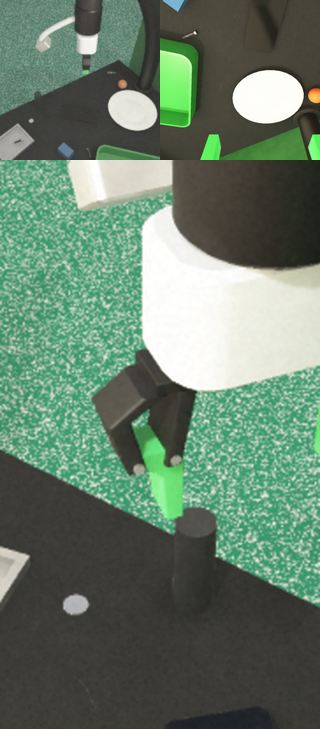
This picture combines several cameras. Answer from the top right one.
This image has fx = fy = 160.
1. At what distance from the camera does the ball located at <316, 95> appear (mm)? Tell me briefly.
I'd say 434 millimetres.
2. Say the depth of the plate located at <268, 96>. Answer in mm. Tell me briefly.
It's about 489 millimetres away.
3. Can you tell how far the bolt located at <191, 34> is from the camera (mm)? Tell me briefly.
Approximately 389 millimetres.
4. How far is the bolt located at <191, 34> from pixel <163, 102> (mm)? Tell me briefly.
Roughly 257 millimetres in a straight line.
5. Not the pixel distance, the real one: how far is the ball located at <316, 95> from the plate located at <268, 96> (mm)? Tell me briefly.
Roughly 136 millimetres in a straight line.
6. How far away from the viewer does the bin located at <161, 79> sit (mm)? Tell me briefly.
The depth is 476 millimetres.
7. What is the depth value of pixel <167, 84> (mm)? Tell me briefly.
About 484 millimetres.
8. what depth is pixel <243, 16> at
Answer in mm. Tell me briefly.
Around 364 millimetres.
